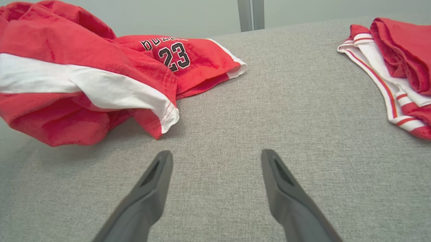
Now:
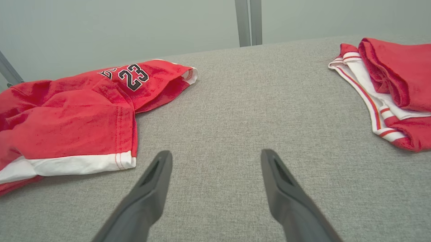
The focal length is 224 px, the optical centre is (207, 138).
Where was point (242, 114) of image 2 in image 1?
[244, 102]
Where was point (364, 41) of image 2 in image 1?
[376, 21]
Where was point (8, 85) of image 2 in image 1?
hidden
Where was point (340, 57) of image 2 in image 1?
[350, 39]
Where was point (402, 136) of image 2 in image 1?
[421, 124]
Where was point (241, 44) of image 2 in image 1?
[242, 28]
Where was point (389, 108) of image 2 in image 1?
[407, 93]
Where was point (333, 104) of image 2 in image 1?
[343, 90]
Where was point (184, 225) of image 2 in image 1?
[182, 225]
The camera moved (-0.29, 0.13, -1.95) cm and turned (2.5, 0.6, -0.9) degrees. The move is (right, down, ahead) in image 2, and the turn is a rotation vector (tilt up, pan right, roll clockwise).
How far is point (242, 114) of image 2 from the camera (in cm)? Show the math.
In image 1: (244, 102)
Lens distortion: small
Without the rotation = (244, 102) rotated by (-2.5, -0.6, 0.9) degrees = (242, 113)
Shift in y = 113 - 114 = -1 px, too small to triangulate
Estimated depth ≈ 27.9 cm
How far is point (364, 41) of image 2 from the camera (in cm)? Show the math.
In image 1: (376, 21)
Lens distortion: too large to triangulate
Estimated depth ≈ 29.8 cm
